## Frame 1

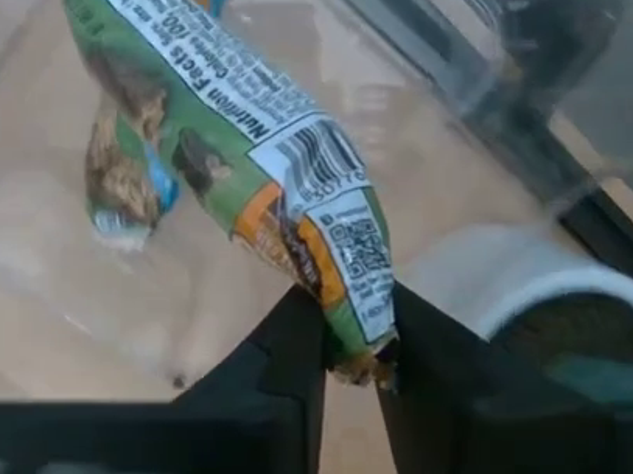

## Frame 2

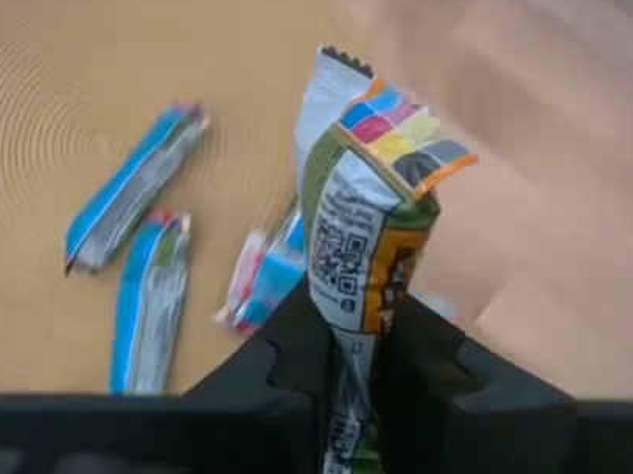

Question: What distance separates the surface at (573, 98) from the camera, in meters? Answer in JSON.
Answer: {"value_m": 0.329}

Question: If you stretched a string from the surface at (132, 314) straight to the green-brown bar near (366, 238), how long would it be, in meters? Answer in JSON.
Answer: {"value_m": 0.277}

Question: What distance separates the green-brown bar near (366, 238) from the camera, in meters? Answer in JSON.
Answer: {"value_m": 0.076}

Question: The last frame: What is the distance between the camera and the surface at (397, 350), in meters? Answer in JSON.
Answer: {"value_m": 0.080}

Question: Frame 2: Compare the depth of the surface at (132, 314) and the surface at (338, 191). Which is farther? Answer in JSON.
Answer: {"value": "surface at (132, 314)"}

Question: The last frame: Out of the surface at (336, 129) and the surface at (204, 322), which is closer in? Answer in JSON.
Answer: {"value": "surface at (336, 129)"}

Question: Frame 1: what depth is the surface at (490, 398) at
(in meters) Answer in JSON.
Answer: {"value_m": 0.062}

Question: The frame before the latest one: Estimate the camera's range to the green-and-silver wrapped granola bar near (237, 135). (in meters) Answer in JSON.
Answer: {"value_m": 0.083}

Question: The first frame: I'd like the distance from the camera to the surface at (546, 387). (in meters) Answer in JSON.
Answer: {"value_m": 0.066}

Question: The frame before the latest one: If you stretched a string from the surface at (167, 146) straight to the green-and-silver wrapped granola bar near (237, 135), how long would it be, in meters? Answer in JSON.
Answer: {"value_m": 0.016}

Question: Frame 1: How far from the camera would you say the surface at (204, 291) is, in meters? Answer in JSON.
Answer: {"value_m": 0.241}

